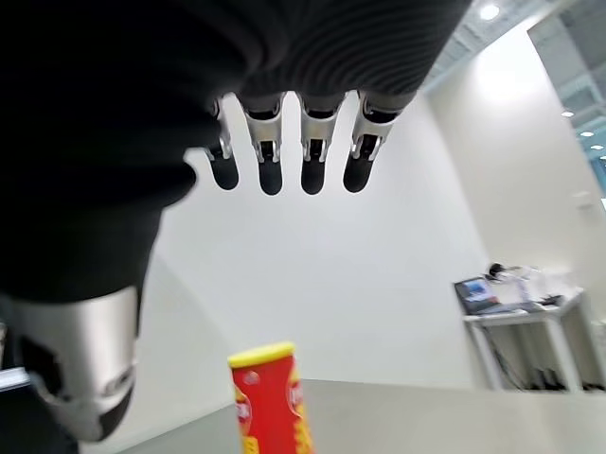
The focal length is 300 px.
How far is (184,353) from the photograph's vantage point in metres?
0.81

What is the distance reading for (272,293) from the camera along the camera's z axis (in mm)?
986

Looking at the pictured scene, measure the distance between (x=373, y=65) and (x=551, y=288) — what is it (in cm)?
200.2

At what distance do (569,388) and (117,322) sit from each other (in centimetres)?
185.3

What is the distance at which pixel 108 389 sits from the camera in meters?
0.06

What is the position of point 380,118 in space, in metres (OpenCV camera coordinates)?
(0.038, -0.050, 0.123)

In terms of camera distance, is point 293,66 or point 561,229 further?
point 561,229

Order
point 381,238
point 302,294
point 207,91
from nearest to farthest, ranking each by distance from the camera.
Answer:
1. point 207,91
2. point 302,294
3. point 381,238

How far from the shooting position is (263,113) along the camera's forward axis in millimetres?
132

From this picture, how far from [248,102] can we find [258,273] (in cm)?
88.3

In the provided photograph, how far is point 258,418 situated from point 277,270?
0.77 m

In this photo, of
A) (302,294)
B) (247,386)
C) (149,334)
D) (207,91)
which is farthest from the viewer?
(302,294)

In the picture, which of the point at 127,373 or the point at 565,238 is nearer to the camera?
the point at 127,373

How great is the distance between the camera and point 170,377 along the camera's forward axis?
77.4 centimetres

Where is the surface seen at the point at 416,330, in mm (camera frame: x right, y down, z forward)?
(578, 405, 1354)

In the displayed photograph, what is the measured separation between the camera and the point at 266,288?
0.98 metres

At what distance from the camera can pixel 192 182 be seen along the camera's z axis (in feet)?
0.20

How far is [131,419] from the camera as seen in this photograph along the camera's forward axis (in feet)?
2.33

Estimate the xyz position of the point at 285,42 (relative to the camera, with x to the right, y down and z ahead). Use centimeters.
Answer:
(-0.1, -4.1, 6.1)

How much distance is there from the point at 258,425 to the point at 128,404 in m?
0.22

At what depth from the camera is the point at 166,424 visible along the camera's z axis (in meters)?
0.74

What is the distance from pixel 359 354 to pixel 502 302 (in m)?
1.08

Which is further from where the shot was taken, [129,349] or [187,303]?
[187,303]
